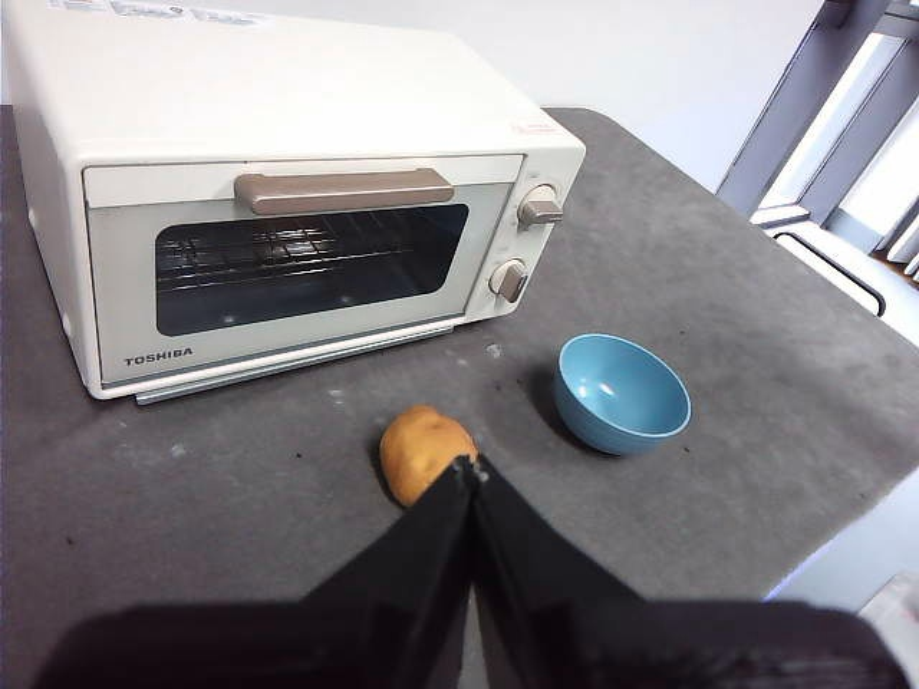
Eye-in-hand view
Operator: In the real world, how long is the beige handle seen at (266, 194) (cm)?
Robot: close to 13.5 cm
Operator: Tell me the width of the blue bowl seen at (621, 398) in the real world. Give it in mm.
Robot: Probably around 113 mm.
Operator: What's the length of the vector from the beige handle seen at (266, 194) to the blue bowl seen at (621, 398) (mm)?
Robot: My estimate is 374 mm.
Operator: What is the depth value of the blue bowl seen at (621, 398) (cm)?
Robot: It's roughly 60.2 cm from the lens.
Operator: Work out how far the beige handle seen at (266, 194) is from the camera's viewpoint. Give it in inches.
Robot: Maybe 14.1 in.
